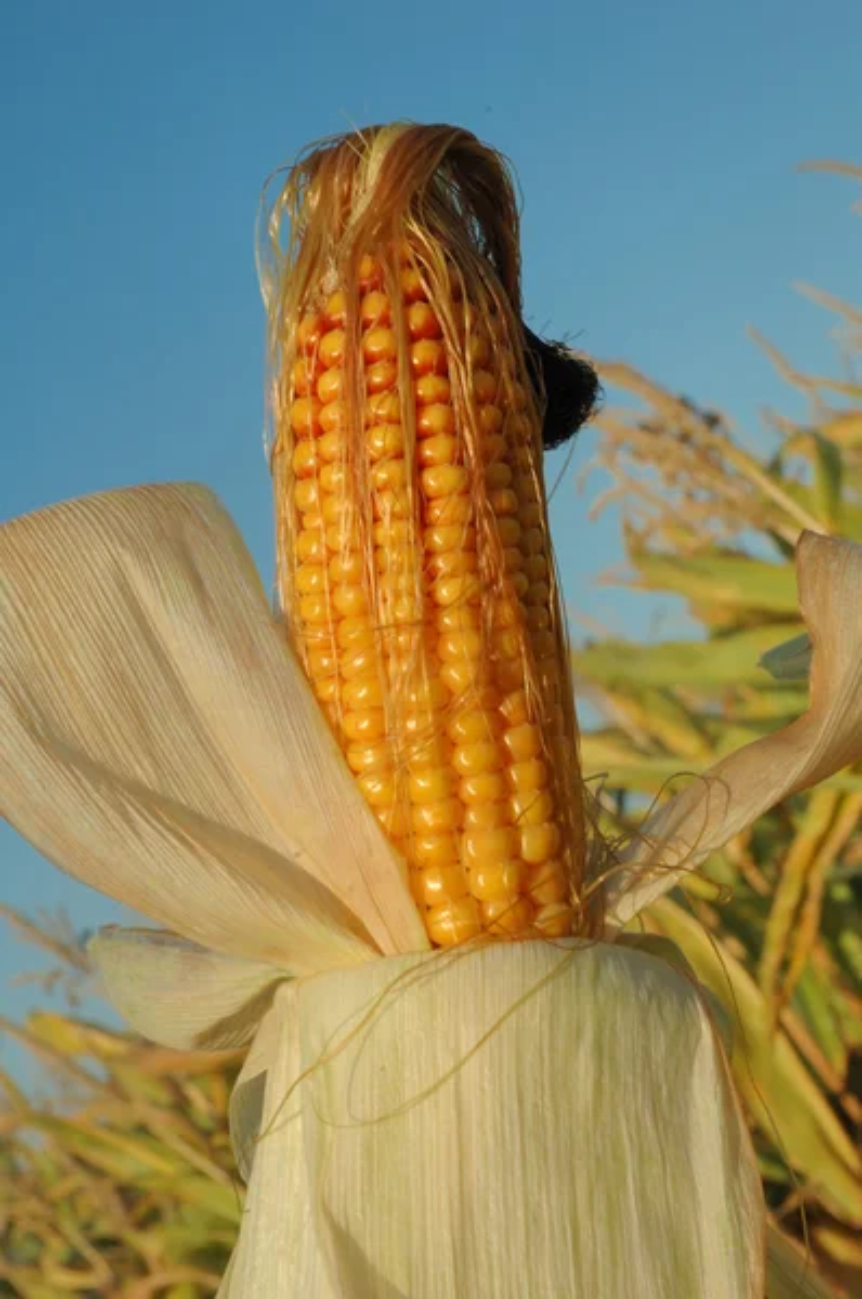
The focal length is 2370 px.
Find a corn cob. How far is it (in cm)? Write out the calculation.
Position in the image: (427, 522)
Endpoints: (369, 133), (486, 932)
Size in pixels = √((486 − 369)² + (932 − 133)²) = 808 px
Real size ≈ 13.6 cm
Depth = focal length × real size / size in pixels = 2370 × 13.6 / 808 = 39.9 cm
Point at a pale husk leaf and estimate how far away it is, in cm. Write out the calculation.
Position in the image: (183, 988)
Endpoints: (87, 949), (263, 1016)
Size in pixels = √((263 − 87)² + (1016 − 949)²) = 188 px
Real size ≈ 3.5 cm
Depth = focal length × real size / size in pixels = 2370 × 3.5 / 188 = 44.1 cm
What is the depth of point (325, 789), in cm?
39.1
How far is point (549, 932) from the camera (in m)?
0.396
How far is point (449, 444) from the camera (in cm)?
39.8
